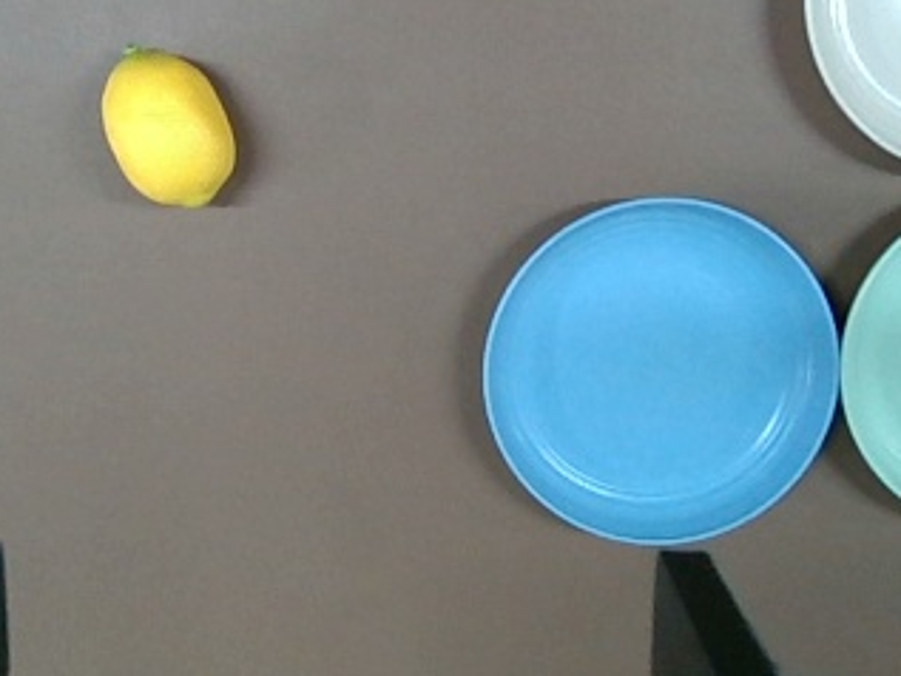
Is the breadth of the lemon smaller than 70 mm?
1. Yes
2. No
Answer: 1
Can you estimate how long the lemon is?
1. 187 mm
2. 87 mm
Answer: 2
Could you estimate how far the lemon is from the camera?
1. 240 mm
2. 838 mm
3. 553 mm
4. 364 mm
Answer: 3
